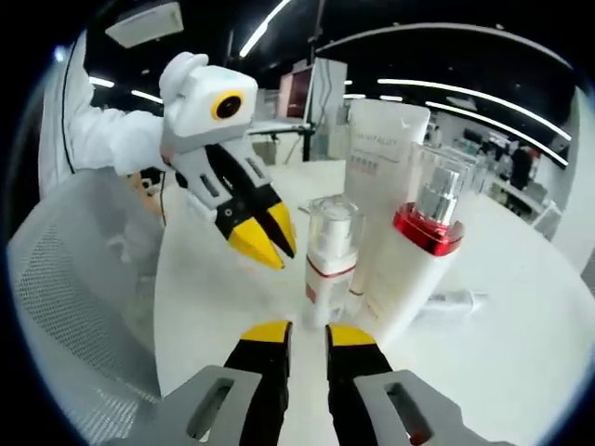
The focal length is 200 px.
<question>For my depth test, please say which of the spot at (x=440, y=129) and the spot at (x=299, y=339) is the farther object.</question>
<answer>The spot at (x=440, y=129).</answer>
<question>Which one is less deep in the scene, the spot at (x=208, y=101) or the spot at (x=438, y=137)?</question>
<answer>The spot at (x=208, y=101).</answer>
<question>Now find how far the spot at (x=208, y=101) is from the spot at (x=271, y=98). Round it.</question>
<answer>Around 479 cm.</answer>
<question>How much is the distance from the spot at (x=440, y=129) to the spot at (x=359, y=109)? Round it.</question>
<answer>Around 529 cm.</answer>
